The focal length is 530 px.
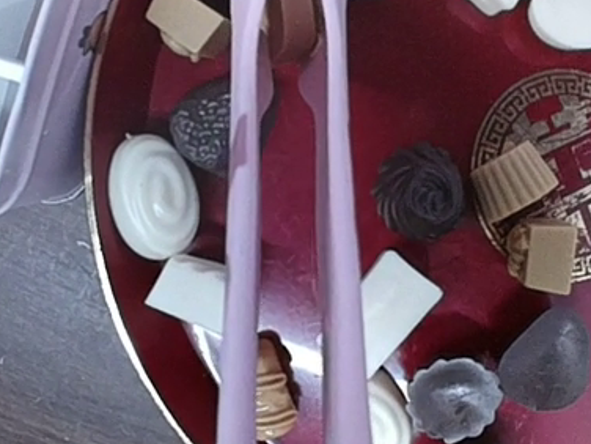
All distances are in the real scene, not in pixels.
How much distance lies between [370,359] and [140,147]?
9.3 centimetres

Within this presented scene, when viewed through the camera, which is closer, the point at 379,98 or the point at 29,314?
the point at 379,98

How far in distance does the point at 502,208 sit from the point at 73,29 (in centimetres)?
12.9

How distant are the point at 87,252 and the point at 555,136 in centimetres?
16.5

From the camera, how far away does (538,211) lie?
16.0 cm

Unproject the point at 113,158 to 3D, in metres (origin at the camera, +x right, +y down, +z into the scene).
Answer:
(-0.054, -0.020, 0.154)

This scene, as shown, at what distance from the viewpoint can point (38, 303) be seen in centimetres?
18.7

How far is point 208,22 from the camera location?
145mm

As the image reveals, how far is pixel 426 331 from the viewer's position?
0.170m

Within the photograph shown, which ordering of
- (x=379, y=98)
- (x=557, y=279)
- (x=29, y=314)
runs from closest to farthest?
(x=557, y=279), (x=379, y=98), (x=29, y=314)

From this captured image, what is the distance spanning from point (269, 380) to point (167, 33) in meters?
0.111

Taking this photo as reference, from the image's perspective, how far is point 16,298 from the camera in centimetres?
18.8

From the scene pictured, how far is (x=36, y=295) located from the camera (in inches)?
7.33

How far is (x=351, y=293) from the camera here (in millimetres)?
83

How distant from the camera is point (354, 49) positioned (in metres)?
0.161

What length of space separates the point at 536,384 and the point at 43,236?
179 millimetres

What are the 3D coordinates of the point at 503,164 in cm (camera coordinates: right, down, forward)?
(5.9, -1.7, 14.4)

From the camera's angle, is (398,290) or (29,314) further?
(29,314)

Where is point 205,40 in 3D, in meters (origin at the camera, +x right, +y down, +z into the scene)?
(-0.026, -0.052, 0.146)

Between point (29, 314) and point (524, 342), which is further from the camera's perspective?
point (29, 314)

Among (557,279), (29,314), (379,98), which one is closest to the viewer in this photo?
(557,279)

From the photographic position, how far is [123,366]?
0.187 m

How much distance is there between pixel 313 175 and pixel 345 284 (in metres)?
0.088
